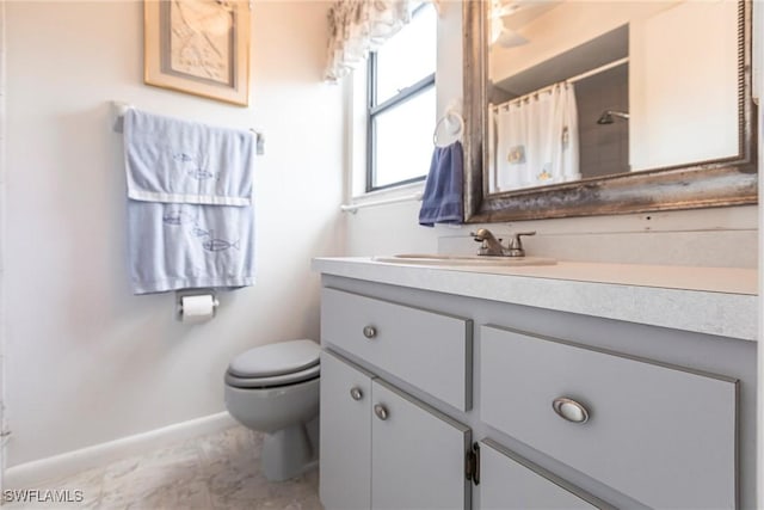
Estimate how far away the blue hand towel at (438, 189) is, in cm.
123.0
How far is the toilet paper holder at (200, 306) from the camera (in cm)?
149.4
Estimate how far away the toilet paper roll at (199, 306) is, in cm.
144.4
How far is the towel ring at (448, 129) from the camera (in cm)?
122.8
